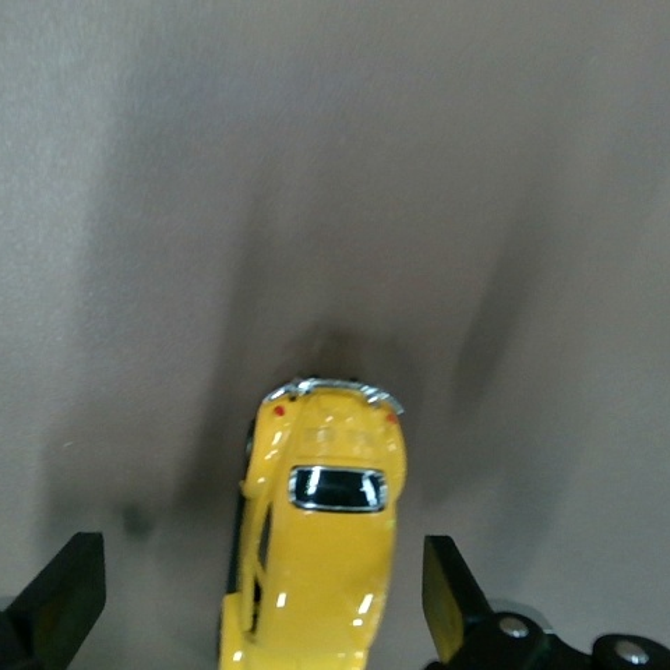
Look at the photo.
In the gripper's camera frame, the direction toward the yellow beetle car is up.
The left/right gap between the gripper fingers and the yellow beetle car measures 1.6 cm to the right.
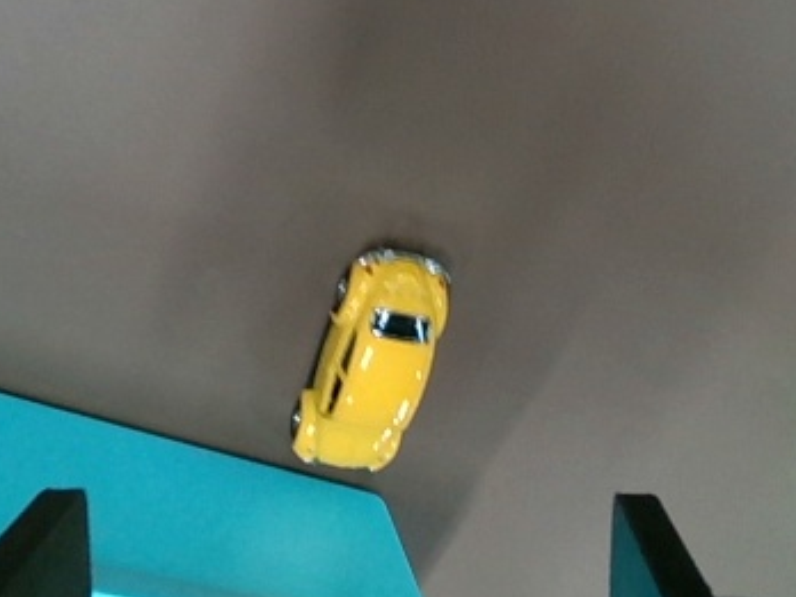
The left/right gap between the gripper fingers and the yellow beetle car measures 1.4 cm to the left.
